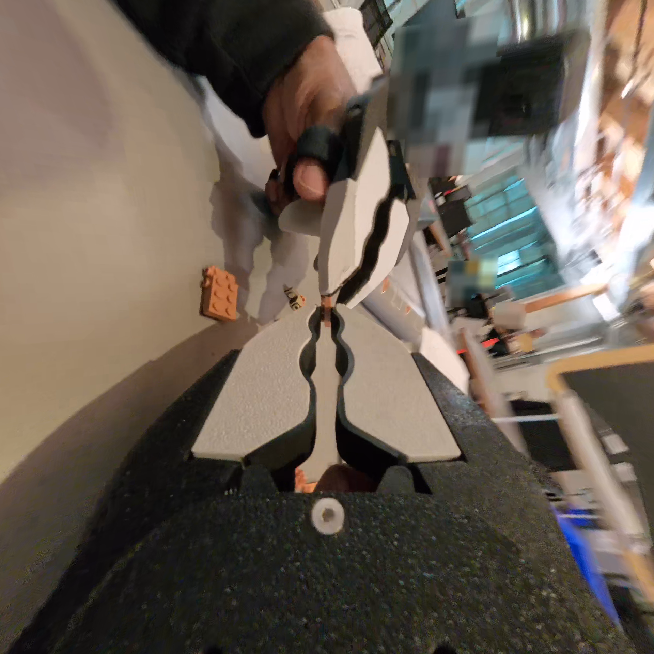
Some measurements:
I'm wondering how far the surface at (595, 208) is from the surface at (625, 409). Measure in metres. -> Just about 6.740 metres.
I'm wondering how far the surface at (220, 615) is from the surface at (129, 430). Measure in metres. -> Just about 0.096 metres.
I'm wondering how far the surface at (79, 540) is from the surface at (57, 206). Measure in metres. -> Just about 0.127 metres.
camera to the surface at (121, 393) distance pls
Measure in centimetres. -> 11.2 centimetres.
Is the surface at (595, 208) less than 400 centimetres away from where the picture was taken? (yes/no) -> No.
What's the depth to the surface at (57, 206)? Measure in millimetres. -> 115 millimetres or so.
